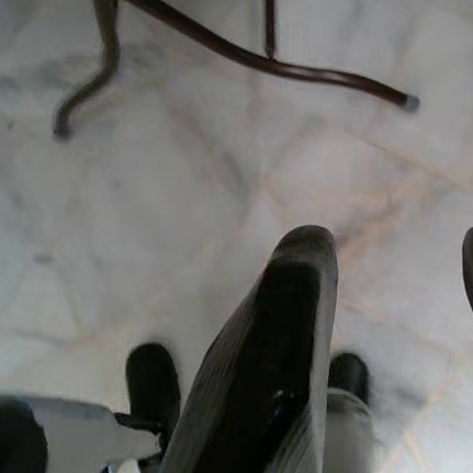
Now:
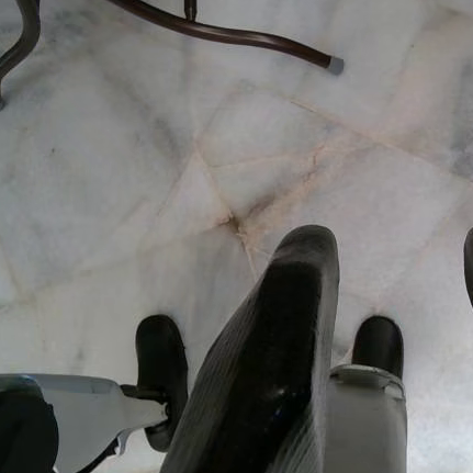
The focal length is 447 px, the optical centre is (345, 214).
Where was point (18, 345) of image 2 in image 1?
[78, 384]
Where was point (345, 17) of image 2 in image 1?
[418, 53]
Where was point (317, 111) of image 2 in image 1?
[391, 149]
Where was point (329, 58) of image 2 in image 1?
[404, 96]
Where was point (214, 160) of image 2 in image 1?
[283, 198]
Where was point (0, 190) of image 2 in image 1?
[63, 222]
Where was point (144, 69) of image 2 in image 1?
[210, 103]
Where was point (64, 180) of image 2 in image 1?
[127, 214]
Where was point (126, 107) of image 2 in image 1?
[192, 140]
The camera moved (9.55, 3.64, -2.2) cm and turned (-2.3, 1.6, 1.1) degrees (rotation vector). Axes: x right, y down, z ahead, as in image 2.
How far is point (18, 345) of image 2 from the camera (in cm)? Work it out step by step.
Same point in image 1: (78, 384)
Lens distortion: small
With the camera's turn undone = (78, 384) rotated by (2.3, -1.6, -1.1) degrees = (68, 372)
Shift in x = 68 - 18 = 50 px
Pixels from centre = 68 - 345 = -277 px
Depth = (focal length * move right - pixels from centre * move ahead) / shift = (447 * 9.55 - (-277) * (-2.2)) / 50 = (4268.85 - 609.4) / 50 = 3659.45 / 50 = 73.2 cm
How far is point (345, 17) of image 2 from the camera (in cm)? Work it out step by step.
Same point in image 1: (418, 53)
Lens distortion: small
With the camera's turn undone = (418, 53) rotated by (2.3, -1.6, -1.1) degrees = (403, 32)
Shift in x = 403 - 345 = 58 px
Pixels from centre = 403 - 345 = 58 px
Depth = (focal length * move right - pixels from centre * move ahead) / shift = (447 * 9.55 - 58 * (-2.2)) / 58 = (4268.85 - (-127.6)) / 58 = 4396.45 / 58 = 75.8 cm
